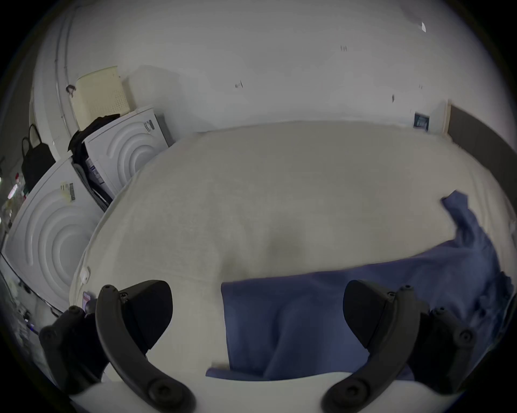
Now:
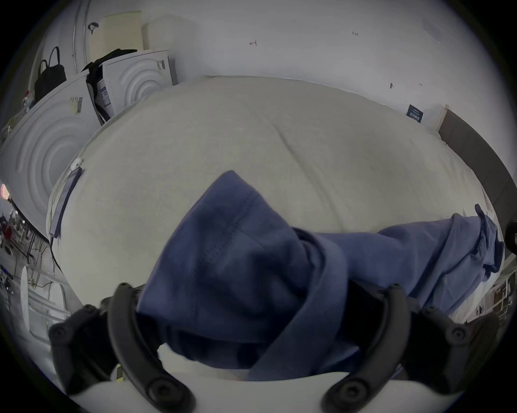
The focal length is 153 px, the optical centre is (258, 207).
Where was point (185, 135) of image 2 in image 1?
[181, 310]
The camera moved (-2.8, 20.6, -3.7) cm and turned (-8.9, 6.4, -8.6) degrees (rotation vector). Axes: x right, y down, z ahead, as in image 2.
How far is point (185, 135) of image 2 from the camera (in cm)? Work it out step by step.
Same point in image 1: (181, 310)
Lens distortion: too large to triangulate
Depth ≈ 19.9 cm
